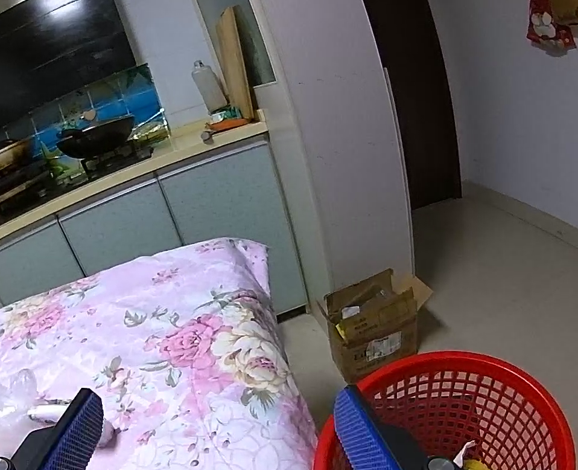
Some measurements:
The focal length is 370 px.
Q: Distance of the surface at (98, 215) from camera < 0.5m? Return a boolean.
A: false
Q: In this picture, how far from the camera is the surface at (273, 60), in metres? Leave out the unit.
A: 0.892
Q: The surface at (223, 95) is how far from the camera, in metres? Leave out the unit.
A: 1.523
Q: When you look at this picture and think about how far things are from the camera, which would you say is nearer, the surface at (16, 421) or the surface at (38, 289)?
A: surface at (16, 421)
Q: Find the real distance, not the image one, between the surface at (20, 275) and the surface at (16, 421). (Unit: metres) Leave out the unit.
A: 1.078
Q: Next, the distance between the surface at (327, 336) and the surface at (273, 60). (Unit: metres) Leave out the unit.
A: 0.952
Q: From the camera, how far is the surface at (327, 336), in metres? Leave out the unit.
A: 1.339
